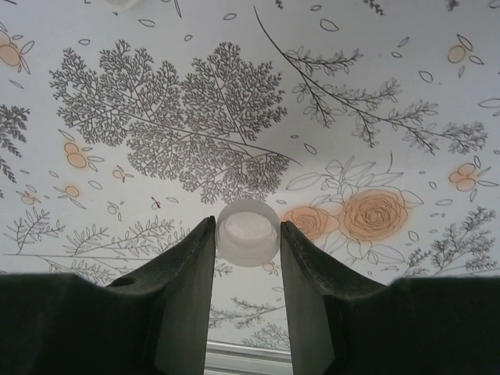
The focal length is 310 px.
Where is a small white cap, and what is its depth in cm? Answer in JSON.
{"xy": [247, 230], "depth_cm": 15.8}
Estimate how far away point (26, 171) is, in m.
0.19
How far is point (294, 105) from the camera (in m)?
0.15
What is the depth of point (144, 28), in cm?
14.0
